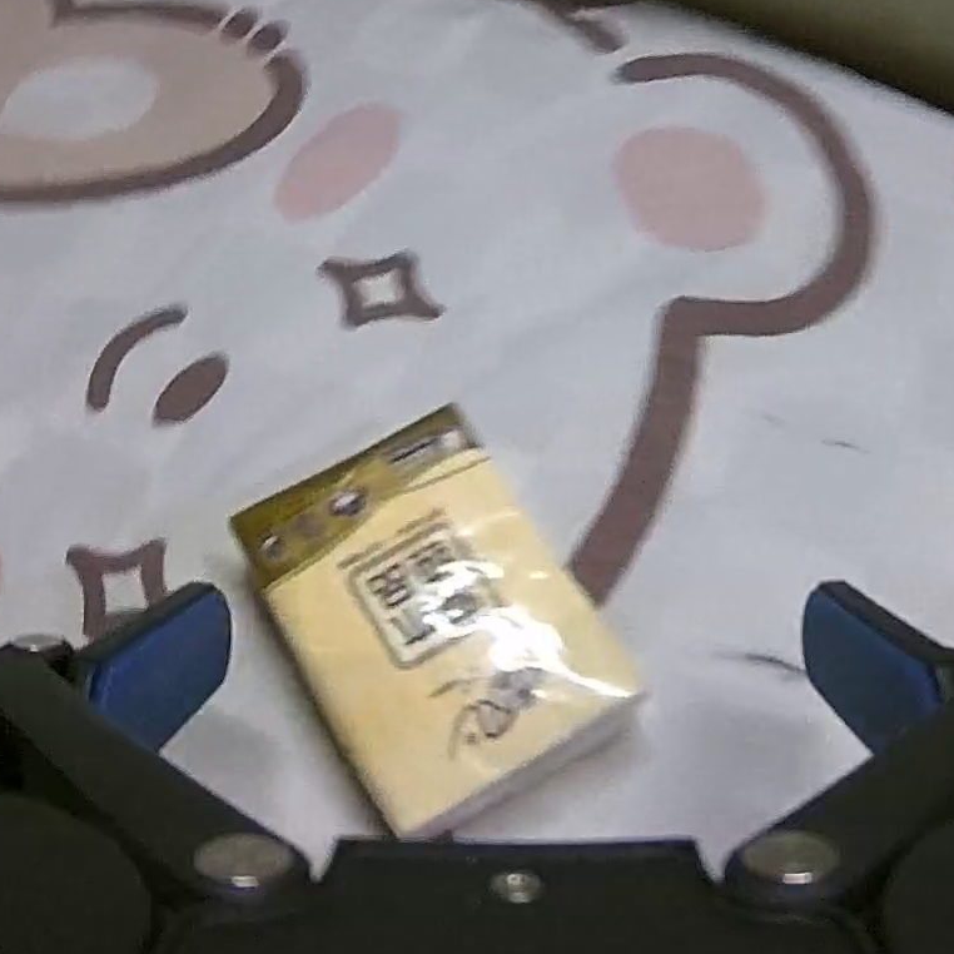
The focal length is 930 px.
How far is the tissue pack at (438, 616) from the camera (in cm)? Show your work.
Physical span ≈ 5.4 cm
Opposite edges: (309, 693), (553, 549)
Span in the image = √((553 − 309)² + (693 − 549)²) = 283 px
Depth = focal length × physical span ÷ span in the image = 930 × 5.4 ÷ 283 = 17.7 cm
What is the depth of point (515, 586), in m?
0.17
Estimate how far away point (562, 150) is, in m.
0.28
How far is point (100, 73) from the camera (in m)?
0.31
